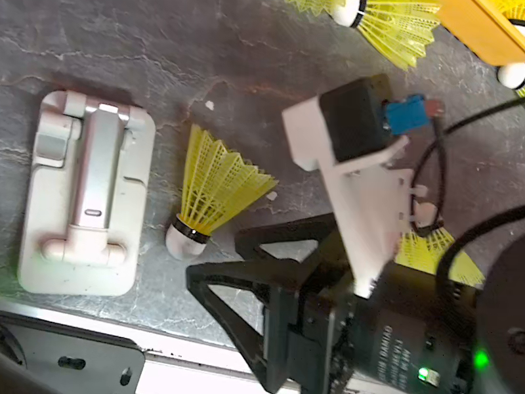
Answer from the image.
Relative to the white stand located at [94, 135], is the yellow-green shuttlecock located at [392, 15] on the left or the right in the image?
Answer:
Right.
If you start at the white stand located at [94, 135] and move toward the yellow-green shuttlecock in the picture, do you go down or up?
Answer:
Up.
